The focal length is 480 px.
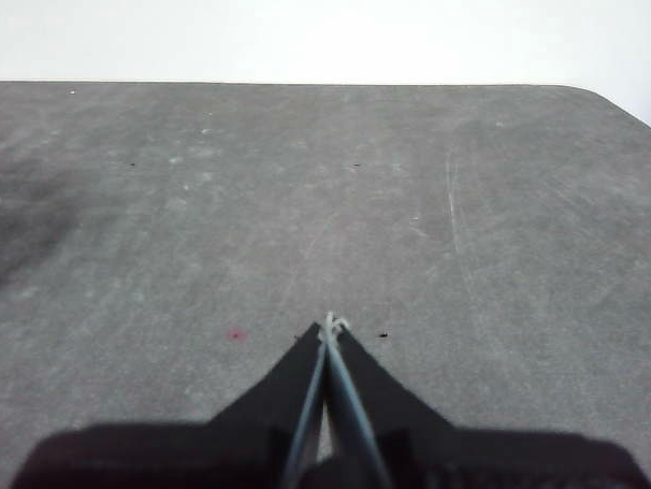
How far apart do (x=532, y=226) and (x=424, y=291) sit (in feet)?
0.435

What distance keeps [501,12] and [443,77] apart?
11.0 centimetres

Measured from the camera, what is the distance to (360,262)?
35.7 centimetres

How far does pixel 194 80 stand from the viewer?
702 mm

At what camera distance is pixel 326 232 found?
1.279 ft

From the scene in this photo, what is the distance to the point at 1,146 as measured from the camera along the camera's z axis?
51.2cm

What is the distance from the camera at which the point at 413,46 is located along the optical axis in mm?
679

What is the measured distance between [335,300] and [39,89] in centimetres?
58.7

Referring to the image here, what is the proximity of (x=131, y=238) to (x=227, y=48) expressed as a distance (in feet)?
1.318

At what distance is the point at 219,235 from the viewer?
383 millimetres

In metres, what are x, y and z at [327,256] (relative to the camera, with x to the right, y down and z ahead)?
(0.001, 0.009, 0.363)

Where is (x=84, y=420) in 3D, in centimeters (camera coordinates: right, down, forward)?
(-12.0, 8.8, 24.6)

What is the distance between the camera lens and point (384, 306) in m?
0.317

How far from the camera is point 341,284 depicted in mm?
336

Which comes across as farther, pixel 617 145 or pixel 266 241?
pixel 617 145

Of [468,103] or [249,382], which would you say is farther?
[468,103]

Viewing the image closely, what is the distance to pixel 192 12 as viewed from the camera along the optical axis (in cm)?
64.8

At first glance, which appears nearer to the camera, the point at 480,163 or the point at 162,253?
the point at 162,253

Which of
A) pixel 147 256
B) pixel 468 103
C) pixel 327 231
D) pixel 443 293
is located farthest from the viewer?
pixel 468 103

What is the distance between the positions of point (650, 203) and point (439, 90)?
0.353 metres

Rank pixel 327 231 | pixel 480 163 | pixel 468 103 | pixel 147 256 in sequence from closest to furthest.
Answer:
1. pixel 147 256
2. pixel 327 231
3. pixel 480 163
4. pixel 468 103

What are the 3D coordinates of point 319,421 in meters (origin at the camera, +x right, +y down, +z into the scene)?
(-0.001, 0.042, 0.115)

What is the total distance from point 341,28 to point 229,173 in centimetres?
31.9
